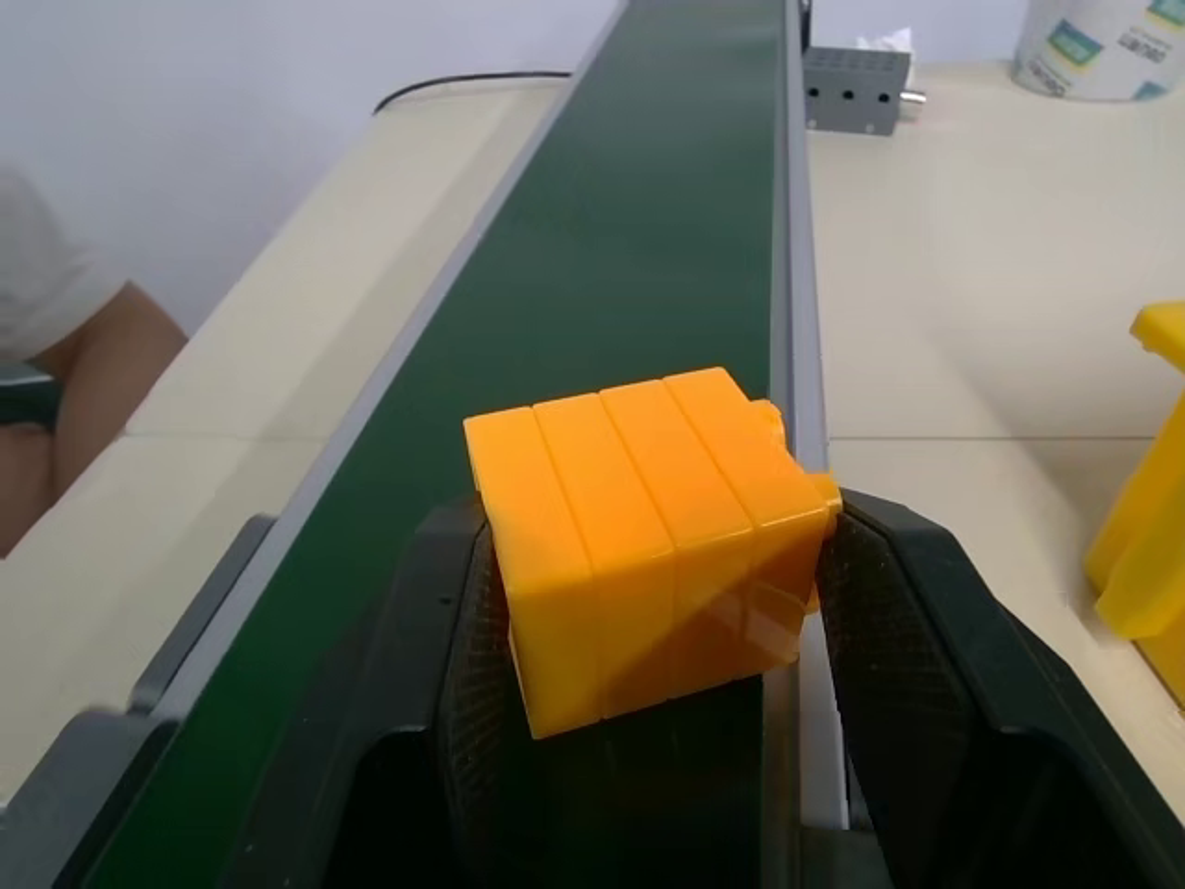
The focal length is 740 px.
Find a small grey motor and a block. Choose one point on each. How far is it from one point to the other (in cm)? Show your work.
Small grey motor: at (856, 84), depth ≈ 40.8 cm
Block: at (639, 538), depth ≈ 8.6 cm
Difference in the image plane ≈ 25.9 cm
Depth difference = 40.8 - 8.6 = 32.2 cm
Total distance = √(difference in the image plane² + depth difference²) = √(25.9² + 32.2²) = 41.3 cm
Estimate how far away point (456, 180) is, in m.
0.415
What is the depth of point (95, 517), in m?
0.237
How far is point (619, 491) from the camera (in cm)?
9.3
